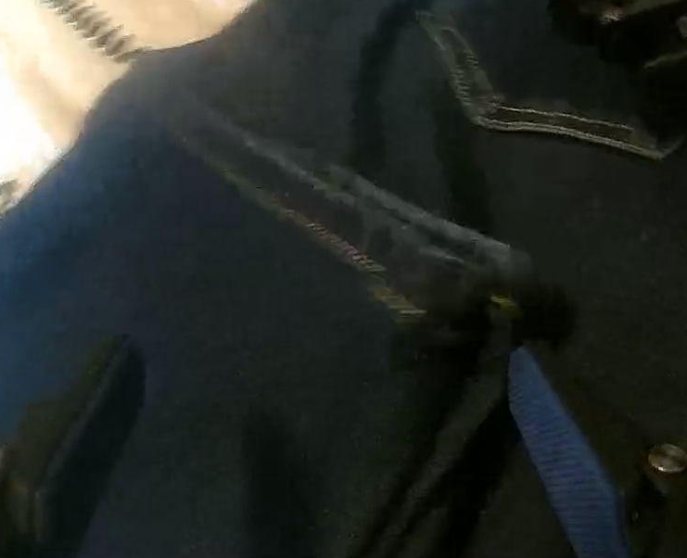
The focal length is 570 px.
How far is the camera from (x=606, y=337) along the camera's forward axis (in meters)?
0.117

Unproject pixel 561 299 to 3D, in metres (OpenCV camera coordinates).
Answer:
(0.049, 0.006, 0.123)

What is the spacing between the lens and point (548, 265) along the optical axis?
0.127 metres

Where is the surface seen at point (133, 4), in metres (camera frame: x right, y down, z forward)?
(-0.104, -0.133, 0.244)

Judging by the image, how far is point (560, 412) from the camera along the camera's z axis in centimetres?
9.0

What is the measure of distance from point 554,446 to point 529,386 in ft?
0.048

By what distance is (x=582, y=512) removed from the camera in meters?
0.079

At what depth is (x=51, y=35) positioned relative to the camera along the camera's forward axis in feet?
0.842

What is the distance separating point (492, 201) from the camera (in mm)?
137

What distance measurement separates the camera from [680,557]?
57mm

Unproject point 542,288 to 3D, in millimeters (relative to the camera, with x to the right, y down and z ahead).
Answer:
(45, 3, 124)

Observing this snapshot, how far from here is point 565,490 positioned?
86 millimetres

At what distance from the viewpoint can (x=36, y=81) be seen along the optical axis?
9.38 inches

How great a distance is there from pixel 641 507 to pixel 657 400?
0.044 meters
